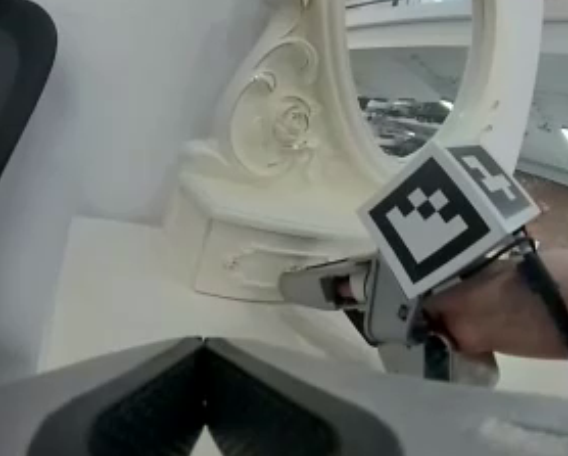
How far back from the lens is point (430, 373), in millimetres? 196 millimetres
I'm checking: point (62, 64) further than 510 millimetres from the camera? No
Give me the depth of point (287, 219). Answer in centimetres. 30.4 centimetres
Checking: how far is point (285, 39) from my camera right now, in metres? 0.346 metres
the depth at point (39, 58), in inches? 8.0 inches
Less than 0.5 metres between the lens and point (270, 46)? Yes
